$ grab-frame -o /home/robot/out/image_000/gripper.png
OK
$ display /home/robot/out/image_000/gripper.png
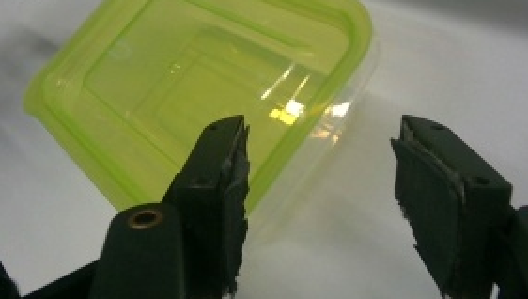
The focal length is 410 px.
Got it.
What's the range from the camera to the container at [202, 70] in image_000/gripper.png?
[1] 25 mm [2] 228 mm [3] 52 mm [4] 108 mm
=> 2
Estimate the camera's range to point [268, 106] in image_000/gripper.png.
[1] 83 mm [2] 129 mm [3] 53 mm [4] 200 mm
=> 4
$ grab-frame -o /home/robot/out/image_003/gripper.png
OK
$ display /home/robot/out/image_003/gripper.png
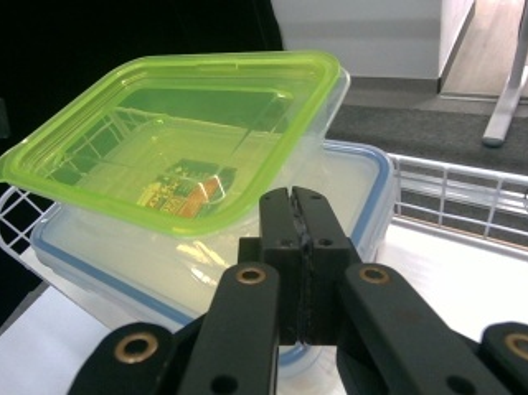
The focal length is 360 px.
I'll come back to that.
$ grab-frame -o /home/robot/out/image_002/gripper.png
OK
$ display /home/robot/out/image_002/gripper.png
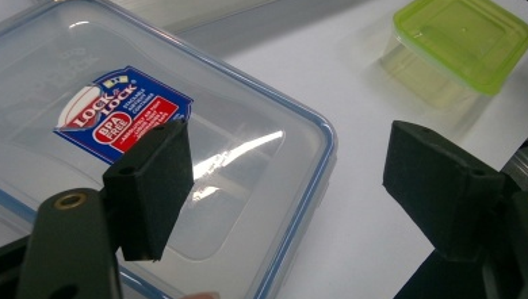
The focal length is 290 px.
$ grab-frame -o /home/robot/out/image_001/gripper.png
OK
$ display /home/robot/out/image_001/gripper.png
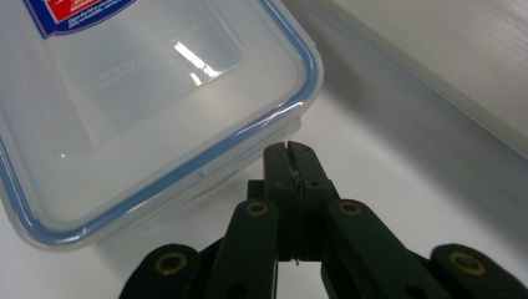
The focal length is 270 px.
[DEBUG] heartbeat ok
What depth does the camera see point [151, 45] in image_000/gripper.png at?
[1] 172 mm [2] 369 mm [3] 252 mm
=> 3
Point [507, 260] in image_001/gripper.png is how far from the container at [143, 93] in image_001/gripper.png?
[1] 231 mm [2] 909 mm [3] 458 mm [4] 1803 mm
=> 1
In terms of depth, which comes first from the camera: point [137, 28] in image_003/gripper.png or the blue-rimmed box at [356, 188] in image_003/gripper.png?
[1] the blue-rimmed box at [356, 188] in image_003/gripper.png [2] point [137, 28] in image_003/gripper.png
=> 1
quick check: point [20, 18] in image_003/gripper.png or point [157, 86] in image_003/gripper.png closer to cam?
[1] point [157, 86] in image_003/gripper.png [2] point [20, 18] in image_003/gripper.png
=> 1
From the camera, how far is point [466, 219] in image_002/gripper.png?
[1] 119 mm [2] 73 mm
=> 2
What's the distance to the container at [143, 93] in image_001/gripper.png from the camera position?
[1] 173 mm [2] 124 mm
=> 1
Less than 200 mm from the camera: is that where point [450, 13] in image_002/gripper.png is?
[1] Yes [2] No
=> 2
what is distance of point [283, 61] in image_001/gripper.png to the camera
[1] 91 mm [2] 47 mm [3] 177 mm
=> 3
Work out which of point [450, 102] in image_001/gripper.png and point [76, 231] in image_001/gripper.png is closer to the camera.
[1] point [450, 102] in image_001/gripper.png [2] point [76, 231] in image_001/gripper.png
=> 2
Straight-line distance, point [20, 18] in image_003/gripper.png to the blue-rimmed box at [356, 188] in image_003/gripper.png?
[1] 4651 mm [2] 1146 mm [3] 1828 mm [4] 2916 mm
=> 2
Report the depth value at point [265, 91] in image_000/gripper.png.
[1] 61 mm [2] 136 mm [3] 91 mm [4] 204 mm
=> 4
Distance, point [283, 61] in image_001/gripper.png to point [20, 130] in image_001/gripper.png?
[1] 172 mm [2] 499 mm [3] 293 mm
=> 1
